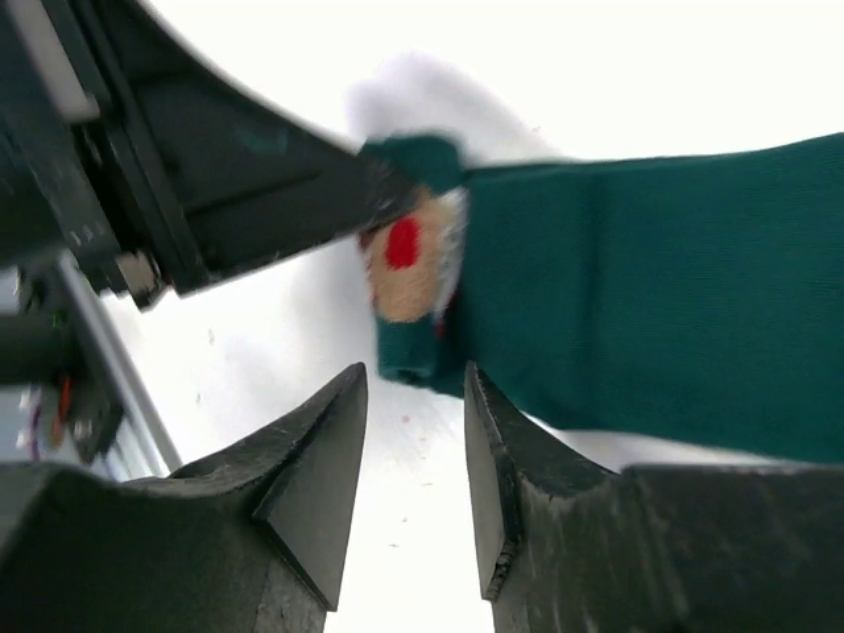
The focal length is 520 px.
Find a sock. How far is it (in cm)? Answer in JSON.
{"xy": [657, 297], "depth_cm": 15.8}
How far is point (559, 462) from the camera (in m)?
0.08
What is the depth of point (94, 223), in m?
0.13
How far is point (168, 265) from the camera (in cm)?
14.9
